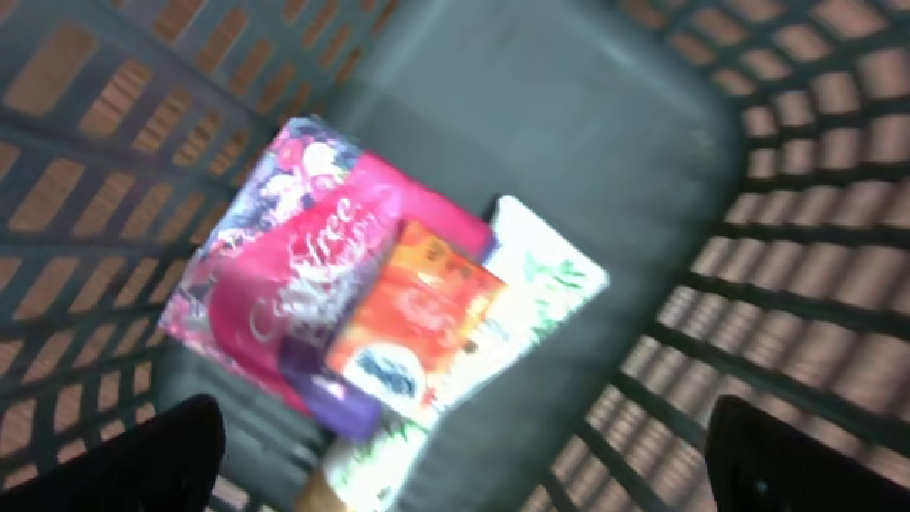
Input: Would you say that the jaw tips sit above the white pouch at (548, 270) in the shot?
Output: No.
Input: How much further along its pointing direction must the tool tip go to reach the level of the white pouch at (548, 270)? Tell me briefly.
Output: Roughly 16.4 cm.
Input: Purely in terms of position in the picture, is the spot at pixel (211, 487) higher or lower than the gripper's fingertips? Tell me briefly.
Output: In the picture, the spot at pixel (211, 487) appears lower than the gripper's fingertips.
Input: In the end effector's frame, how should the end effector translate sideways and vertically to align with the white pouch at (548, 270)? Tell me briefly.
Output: Shift 5.2 cm right and 5.2 cm down.
